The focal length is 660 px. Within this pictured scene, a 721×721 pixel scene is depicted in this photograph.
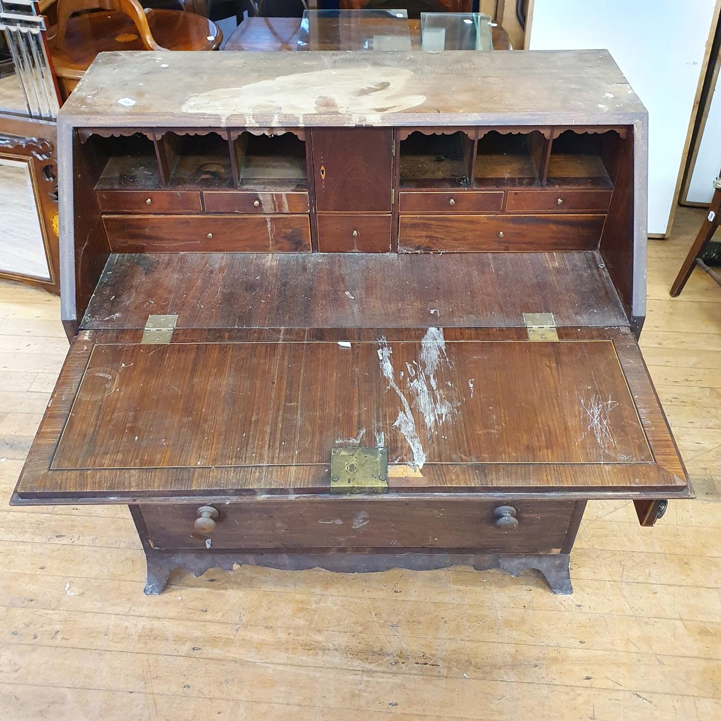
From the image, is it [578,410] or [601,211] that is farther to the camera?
[601,211]

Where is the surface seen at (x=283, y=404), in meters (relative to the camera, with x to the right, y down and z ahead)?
(-0.18, 0.10, 1.54)

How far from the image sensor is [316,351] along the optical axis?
5.43 feet

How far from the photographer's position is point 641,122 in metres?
1.65

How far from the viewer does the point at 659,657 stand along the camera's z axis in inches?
70.8

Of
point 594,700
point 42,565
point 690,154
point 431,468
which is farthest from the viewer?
point 690,154

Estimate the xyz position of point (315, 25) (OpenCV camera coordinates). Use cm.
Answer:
(-23, -170, 336)

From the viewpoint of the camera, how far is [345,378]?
1.59 m

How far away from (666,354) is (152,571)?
2.10 metres

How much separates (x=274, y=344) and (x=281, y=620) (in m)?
0.82

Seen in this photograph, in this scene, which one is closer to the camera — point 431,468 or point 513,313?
point 431,468

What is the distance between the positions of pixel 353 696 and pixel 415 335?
37.9 inches

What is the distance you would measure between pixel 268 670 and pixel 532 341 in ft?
3.70

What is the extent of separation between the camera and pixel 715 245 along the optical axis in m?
3.00

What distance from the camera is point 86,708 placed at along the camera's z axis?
1.71 meters

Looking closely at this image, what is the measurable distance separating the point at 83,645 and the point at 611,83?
83.0 inches

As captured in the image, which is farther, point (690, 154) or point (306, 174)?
point (690, 154)

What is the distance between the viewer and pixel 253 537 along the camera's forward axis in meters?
1.77

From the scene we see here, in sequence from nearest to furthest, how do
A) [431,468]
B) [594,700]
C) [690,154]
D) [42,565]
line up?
[431,468]
[594,700]
[42,565]
[690,154]

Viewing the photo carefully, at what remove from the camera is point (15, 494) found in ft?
4.66

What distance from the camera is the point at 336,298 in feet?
5.83

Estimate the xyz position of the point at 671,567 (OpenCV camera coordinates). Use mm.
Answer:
(943, 628, 2004)

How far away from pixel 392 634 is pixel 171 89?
162 centimetres
